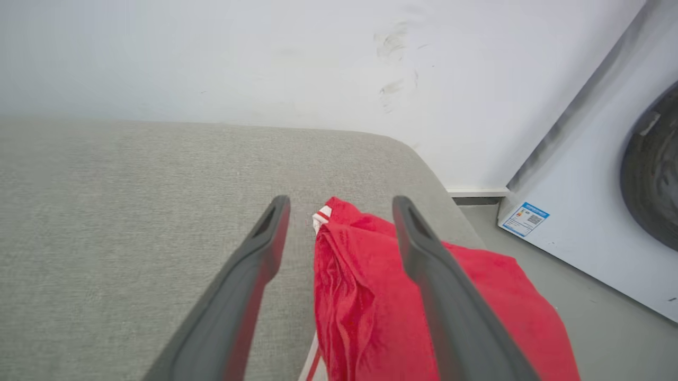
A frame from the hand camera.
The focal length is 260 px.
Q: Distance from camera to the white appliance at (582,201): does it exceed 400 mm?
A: Yes.
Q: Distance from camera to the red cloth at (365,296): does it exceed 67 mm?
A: Yes.
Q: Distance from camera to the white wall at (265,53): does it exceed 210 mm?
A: Yes.
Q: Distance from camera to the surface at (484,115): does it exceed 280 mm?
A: Yes.
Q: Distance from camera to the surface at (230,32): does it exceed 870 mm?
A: No.
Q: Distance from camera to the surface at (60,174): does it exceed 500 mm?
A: No.
